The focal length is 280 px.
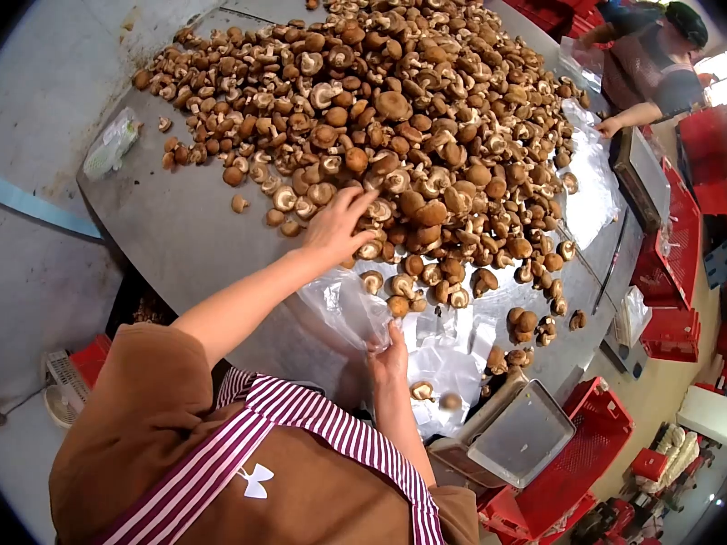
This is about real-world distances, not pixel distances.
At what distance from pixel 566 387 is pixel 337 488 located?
0.811m

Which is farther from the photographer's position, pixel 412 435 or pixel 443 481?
pixel 443 481

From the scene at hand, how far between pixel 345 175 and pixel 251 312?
1.074 ft

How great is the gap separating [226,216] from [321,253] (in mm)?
303

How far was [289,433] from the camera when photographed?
0.816 feet

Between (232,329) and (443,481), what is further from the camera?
(443,481)

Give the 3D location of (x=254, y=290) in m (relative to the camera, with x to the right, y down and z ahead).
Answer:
(-0.159, 0.026, 0.385)

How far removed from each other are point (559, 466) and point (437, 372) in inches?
36.64

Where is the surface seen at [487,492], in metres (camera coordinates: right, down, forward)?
(0.413, 0.742, 0.647)

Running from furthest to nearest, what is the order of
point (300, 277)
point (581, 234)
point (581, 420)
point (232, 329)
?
1. point (581, 420)
2. point (581, 234)
3. point (300, 277)
4. point (232, 329)

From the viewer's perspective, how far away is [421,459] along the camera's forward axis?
0.393 meters

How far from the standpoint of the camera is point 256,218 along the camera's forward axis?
0.576 metres

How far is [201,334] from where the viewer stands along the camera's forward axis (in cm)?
33.0

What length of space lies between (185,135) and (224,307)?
53.7 centimetres

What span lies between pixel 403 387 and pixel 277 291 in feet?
0.909

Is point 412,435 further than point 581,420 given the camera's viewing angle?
No

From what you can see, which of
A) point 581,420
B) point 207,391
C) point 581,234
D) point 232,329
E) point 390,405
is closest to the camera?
point 207,391

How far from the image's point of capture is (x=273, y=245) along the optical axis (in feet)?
1.915

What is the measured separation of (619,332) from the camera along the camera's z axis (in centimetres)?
137.0

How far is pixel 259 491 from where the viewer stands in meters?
0.162

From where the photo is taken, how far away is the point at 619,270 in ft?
2.137

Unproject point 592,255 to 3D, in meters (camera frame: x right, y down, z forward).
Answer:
(0.711, -0.051, 0.651)

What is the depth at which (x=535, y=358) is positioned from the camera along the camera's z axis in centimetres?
63.4
